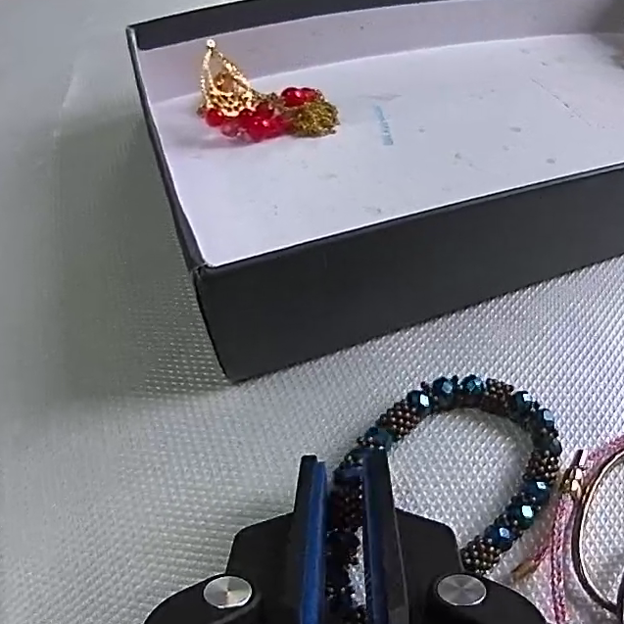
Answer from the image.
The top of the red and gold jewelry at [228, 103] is 19 millimetres above the work surface.
